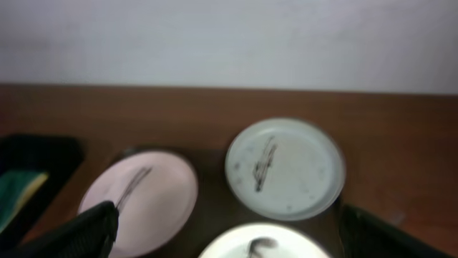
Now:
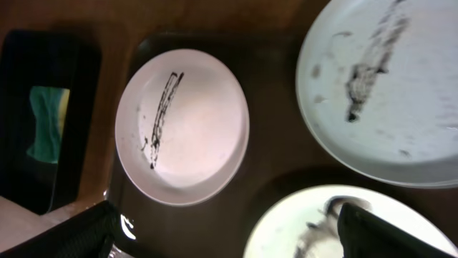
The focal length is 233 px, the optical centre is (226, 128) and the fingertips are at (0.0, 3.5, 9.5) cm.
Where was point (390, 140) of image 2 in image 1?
[280, 201]
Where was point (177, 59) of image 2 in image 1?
[150, 158]
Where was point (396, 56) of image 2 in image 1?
[274, 159]
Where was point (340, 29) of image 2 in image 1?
[247, 147]
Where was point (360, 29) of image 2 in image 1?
[256, 148]
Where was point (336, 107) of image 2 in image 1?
[249, 185]
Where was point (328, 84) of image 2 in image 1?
[244, 173]
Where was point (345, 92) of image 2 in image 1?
[253, 176]
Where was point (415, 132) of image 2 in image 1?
[292, 196]
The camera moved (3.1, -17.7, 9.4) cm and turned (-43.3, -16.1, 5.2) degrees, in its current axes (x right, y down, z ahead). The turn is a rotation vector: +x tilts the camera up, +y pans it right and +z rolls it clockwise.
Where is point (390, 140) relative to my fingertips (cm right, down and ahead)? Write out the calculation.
Same point in image 1: (280, 201)
Lens distortion: small
Corrected for the turn = (280, 201) rotated by (43.3, 16.1, -5.2) degrees = (365, 1)
Disparity in y = 1 - 140 = -139 px
Pixels from centre = 1 - 128 = -127 px
Depth = (focal length * move down - pixels from centre * move ahead) / disparity = (233 * (-17.7) - (-127) * 9.4) / (-139) = (-4124.1 - (-1193.8)) / (-139) = -2930.3 / (-139) = 21.1 cm
Right of the camera ~ 15.0 cm
Down from the camera ~ 1.2 cm
Offset = (right, down, depth) - fingertips = (15.0, 1.2, 21.1) - (0.0, 3.5, 9.5) = (15.0, -2.3, 11.6) cm
Between the fingers? no
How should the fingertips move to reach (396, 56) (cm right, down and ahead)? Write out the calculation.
Same point in image 1: (274, 159)
Lens distortion: small
Corrected for the turn = (274, 159) rotated by (43.3, 16.1, -5.2) degrees = (368, -61)
Disparity in y = -61 - 56 = -117 px
Pixels from centre = -61 - 128 = -189 px
Depth = (focal length * move down - pixels from centre * move ahead) / disparity = (233 * (-17.7) - (-189) * 9.4) / (-117) = (-4124.1 - (-1776.6)) / (-117) = -2347.5 / (-117) = 20.1 cm
Right of the camera = (x - centre x) * depth / focal length = (396 - 226) * 20.1 / 233 = 14.7 cm
Down from the camera = (y - centre y) * depth / focal length = (56 - 128) * 20.1 / 233 = -6.2 cm
Offset = (right, down, depth) - fingertips = (14.7, -6.2, 20.1) - (0.0, 3.5, 9.5) = (14.7, -9.7, 10.6) cm
Between the fingers? no
